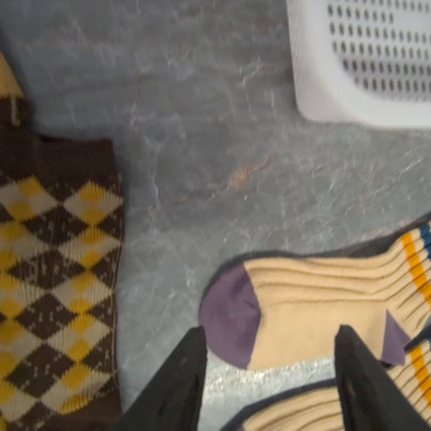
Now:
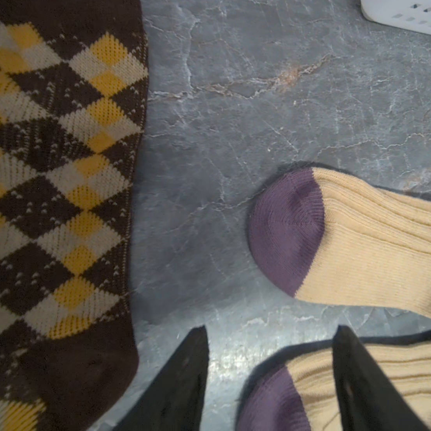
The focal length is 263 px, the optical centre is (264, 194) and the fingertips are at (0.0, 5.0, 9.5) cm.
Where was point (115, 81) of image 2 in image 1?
[98, 213]
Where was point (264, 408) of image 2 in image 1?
out of view
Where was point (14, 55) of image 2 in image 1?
[24, 204]
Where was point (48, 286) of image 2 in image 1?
[57, 374]
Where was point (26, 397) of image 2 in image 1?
out of view
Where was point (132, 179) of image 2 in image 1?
[114, 285]
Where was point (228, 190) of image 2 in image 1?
[193, 277]
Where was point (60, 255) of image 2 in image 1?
[65, 349]
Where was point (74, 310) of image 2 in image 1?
[77, 390]
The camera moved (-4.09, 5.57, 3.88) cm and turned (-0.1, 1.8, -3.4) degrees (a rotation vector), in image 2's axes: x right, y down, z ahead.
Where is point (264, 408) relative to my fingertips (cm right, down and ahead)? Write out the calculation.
Match in image 1: out of view, so can't triangulate
Depth by eye ≈ 14.5 cm
Right of the camera ≈ 0.0 cm
Down from the camera ≈ 11.1 cm
Offset = (right, down, depth) − fingertips = (0.0, 11.1, 14.5) − (0.0, 5.0, 9.5) = (0.0, 6.1, 5.0) cm
Would the fingertips close on that exact spot? no
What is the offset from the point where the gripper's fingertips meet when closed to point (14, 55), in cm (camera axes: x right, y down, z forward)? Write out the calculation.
Match in image 1: (24, 204)
Lens distortion: small
With the camera's turn undone = (24, 204) rotated by (0.1, -1.8, 3.4) degrees = (8, 189)
Shift in y = 189 − 55 = 134 px
Pixels from centre = 189 − 194 = -5 px
Depth = (focal length × move down − pixels from centre × move ahead) ÷ shift = (263 × 5.57 − (-5) × 3.88) ÷ 134 = (1464.91 − (-19.4)) ÷ 134 = 1484.31 ÷ 134 = 11.1 cm
Right of the camera ≈ -10.6 cm
Down from the camera ≈ -5.5 cm
Offset = (right, down, depth) − fingertips = (-10.6, -5.5, 11.1) − (0.0, 5.0, 9.5) = (-10.6, -10.5, 1.6) cm
Would the fingertips close on that exact spot? no
